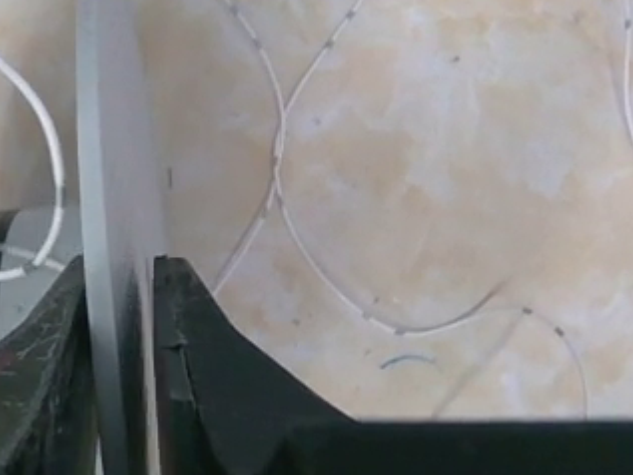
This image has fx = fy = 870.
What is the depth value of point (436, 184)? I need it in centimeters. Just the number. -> 31.9
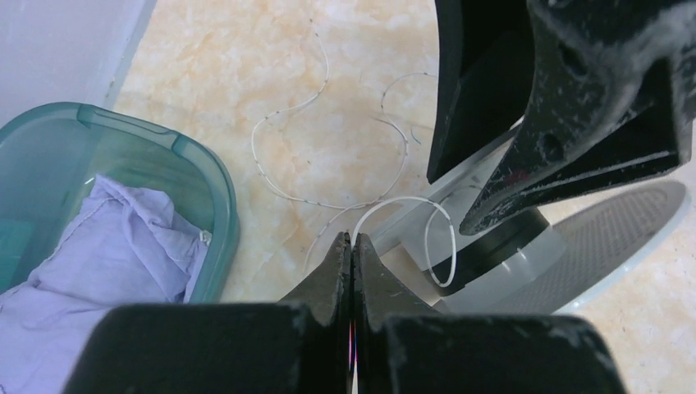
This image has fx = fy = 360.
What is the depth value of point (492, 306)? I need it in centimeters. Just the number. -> 18.2
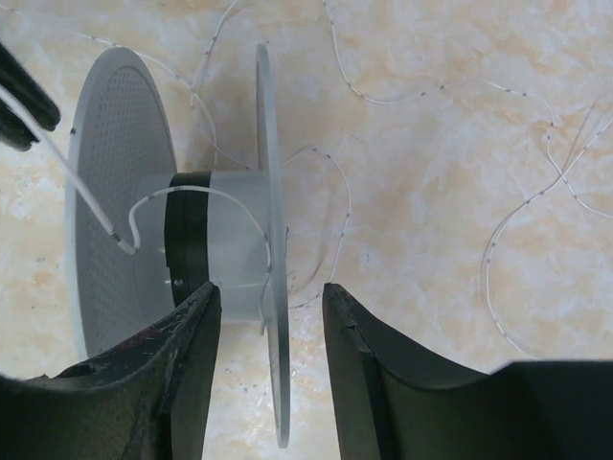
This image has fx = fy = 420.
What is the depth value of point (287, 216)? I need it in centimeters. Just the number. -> 32.8
